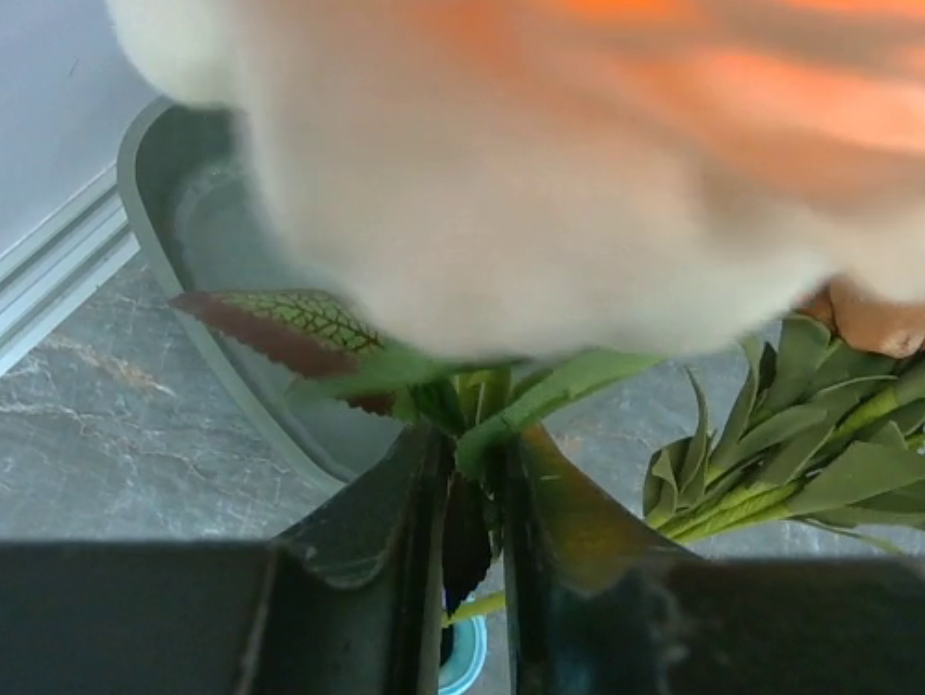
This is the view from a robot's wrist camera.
<question>If the photo were flipped horizontally, which side would the rust rose seen at [885, 327] be on, left or right?</question>
<answer>left</answer>
<question>In a vertically flipped version of this photo, is the rust rose seen at [885, 327] on the right or left?</question>
<answer>right</answer>
